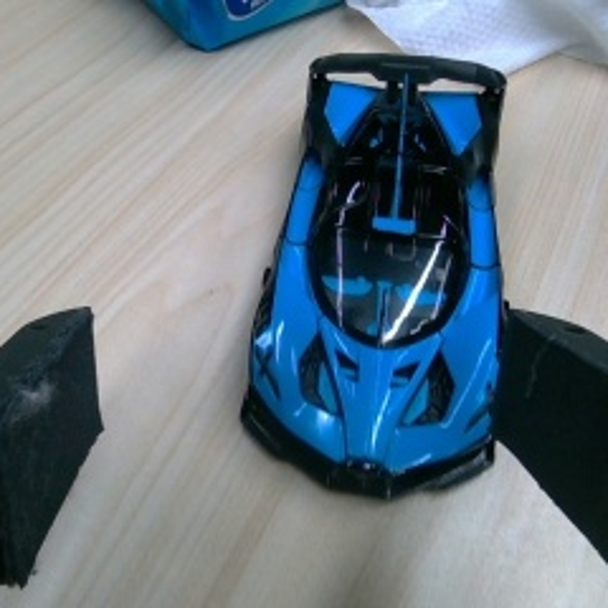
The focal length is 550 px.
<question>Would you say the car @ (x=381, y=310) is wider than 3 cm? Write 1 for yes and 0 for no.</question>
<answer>1</answer>
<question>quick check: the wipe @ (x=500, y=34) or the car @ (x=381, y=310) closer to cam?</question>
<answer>car</answer>
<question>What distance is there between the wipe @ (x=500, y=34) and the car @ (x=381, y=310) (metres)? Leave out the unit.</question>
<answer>0.184</answer>
